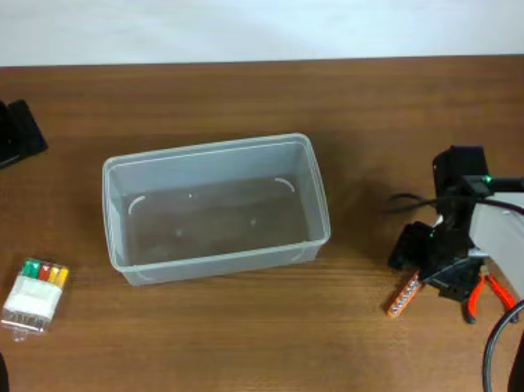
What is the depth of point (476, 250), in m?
0.742
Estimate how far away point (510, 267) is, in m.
0.589
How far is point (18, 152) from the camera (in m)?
0.727
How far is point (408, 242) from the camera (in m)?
0.840
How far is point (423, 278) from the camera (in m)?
0.836
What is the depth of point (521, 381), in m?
0.514
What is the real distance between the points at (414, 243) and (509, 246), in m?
0.248
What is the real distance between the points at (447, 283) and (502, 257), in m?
0.216
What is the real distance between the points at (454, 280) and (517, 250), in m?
0.251
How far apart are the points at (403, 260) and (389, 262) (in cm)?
3.0
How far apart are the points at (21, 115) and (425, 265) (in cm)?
54.1
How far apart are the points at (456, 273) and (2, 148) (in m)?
0.586
